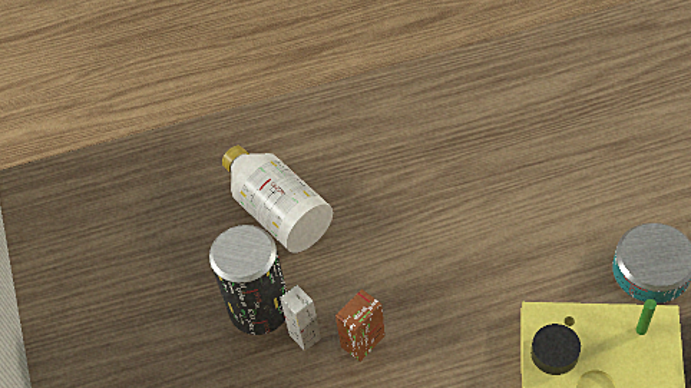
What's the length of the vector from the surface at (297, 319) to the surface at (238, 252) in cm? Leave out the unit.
8.9
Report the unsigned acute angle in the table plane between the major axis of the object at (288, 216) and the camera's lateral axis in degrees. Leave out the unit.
48
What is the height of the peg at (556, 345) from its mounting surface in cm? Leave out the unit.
1.9
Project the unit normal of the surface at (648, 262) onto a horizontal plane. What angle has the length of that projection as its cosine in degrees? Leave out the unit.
90
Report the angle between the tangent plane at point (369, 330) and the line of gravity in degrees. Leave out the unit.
0
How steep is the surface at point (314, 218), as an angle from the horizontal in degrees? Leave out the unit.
90
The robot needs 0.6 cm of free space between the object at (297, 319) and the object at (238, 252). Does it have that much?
yep
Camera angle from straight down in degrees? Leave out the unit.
34
